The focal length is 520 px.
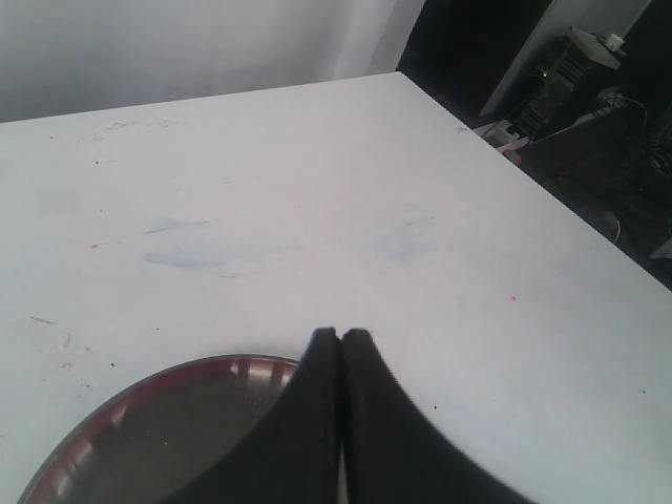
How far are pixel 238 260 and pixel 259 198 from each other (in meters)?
0.094

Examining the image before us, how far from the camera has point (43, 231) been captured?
0.411 m

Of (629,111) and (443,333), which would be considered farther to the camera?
(629,111)

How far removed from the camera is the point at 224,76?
699mm

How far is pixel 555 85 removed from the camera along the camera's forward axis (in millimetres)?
2237

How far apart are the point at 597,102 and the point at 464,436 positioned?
3105mm

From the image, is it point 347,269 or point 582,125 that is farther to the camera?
point 582,125

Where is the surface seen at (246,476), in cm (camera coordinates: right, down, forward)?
(-1.1, 3.0, 6.4)

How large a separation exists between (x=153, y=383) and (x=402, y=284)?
0.248 m

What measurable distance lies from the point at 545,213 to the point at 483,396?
337 millimetres

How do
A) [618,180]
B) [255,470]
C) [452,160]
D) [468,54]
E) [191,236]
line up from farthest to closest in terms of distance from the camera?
[618,180] > [468,54] > [452,160] > [191,236] > [255,470]

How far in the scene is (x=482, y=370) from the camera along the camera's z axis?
1.483 ft

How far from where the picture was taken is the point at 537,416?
0.436 metres

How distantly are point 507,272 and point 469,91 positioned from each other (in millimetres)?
1849

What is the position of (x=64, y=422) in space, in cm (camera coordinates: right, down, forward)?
(-15.9, 11.4, 30.8)

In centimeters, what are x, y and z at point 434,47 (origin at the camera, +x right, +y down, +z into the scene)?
(42.6, -77.5, 222.6)

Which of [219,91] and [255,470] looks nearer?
[255,470]

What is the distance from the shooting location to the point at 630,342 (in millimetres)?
550

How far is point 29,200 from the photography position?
0.434 metres

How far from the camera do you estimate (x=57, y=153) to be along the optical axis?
0.487 metres

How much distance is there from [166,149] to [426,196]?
0.300 m

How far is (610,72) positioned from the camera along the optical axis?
229.5 centimetres

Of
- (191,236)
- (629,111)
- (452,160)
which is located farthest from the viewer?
(629,111)
